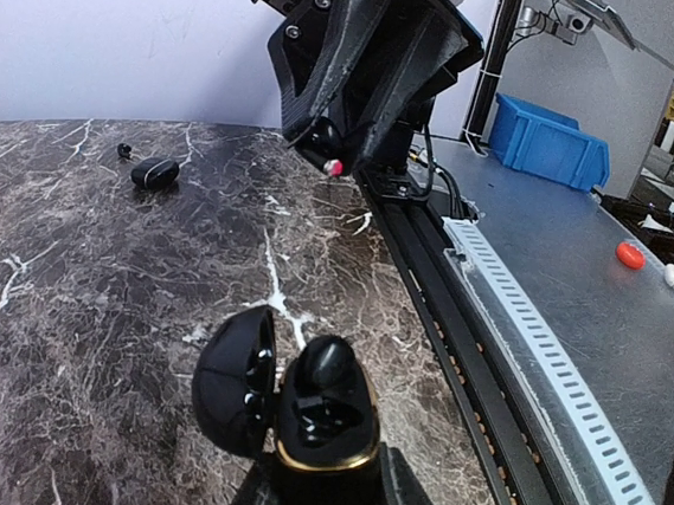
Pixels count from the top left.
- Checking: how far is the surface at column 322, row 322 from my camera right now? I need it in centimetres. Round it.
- Depth: 29 centimetres.
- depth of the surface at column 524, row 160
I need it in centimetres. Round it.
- About 69 centimetres.
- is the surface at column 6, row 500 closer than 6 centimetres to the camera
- No
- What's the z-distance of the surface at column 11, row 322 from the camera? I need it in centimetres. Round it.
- I'd say 22 centimetres.
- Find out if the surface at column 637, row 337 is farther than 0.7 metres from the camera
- No
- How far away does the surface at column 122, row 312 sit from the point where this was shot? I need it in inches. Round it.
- 10 inches, roughly.
